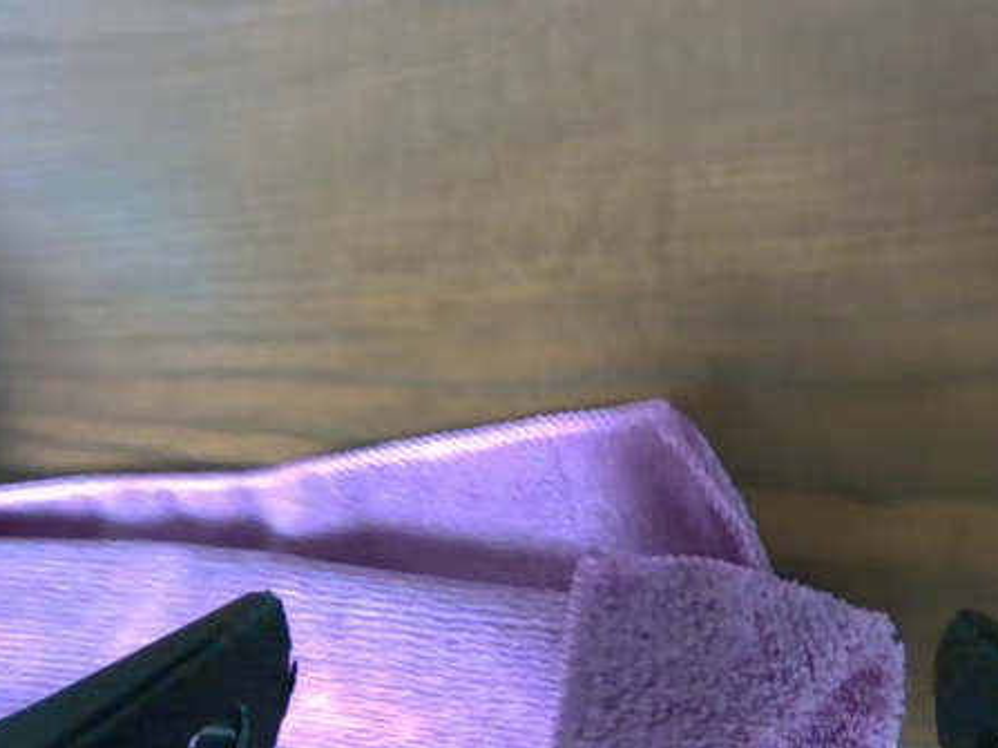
(1) gripper has to go left to reach the cloth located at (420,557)? Return a boolean.
Solution: True
(2) Given the gripper's current pointing direction, how far ahead of the fingertips is the cloth? Report lengths in m.
Solution: Approximately 0.078m.
